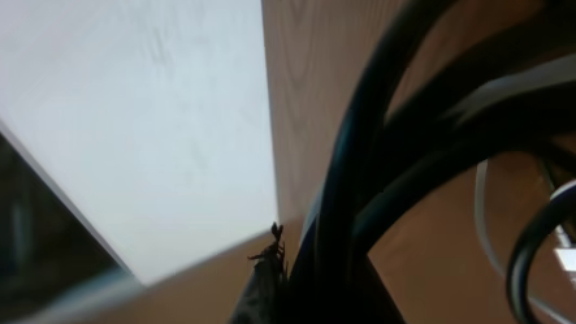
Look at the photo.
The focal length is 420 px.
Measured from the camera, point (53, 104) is 52.8 cm away.
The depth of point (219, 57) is 58.2 cm.
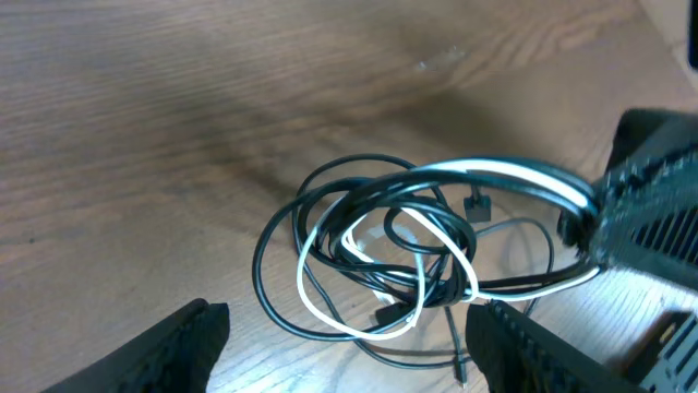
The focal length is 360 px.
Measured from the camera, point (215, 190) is 31.4 cm away.
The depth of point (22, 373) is 24.1 cm.
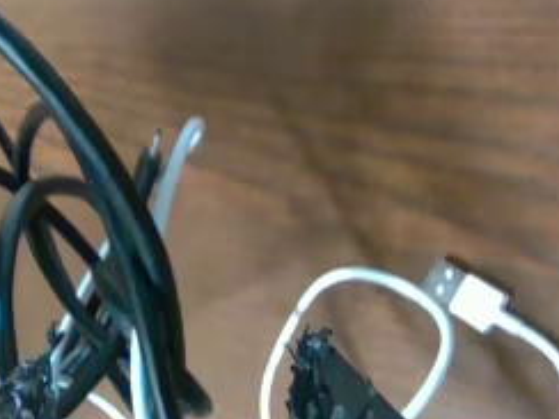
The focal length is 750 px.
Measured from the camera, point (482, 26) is 28.8 cm away.
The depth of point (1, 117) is 44.1 cm.
